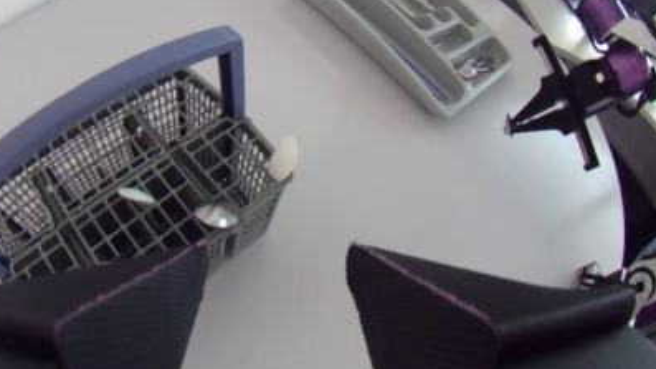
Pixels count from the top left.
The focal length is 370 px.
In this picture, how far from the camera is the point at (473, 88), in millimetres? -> About 533 millimetres
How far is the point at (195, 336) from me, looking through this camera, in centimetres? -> About 30.9 centimetres
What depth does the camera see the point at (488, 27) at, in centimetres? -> About 62.4 centimetres
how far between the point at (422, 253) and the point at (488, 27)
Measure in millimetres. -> About 471 millimetres
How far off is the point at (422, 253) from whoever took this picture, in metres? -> About 0.414 metres
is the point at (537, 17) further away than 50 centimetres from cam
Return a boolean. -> True
